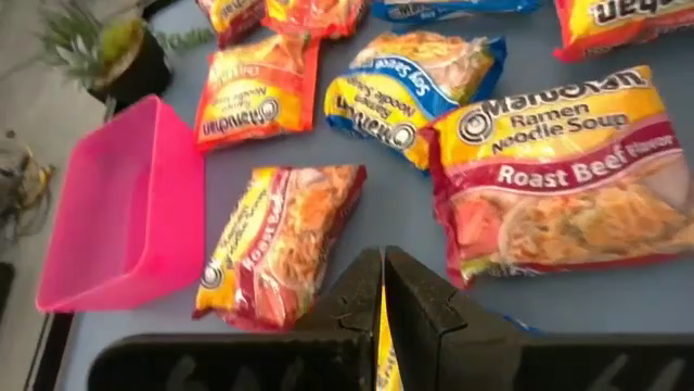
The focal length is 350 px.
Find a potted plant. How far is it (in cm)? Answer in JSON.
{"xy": [106, 54], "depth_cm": 40.5}
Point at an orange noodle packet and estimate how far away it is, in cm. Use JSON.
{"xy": [258, 91], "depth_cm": 31.7}
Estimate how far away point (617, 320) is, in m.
0.181
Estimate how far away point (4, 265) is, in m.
2.050
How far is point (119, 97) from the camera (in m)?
0.443
